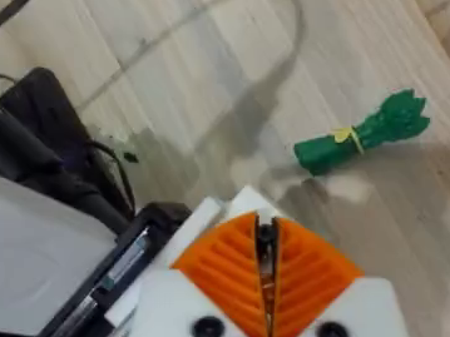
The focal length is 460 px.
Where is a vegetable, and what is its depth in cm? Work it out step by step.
Position in the image: (362, 135)
Edge pixels: (296, 158), (424, 107)
Span in the image = sqrt((424 - 296)^2 + (158 - 107)^2) = 138 px
Real span ≈ 9.7 cm
Depth = focal length * real span / span in the image = 460 * 9.7 / 138 = 32.3 cm
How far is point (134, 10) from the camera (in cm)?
39.3
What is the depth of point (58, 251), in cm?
17.8
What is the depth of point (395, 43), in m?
0.34
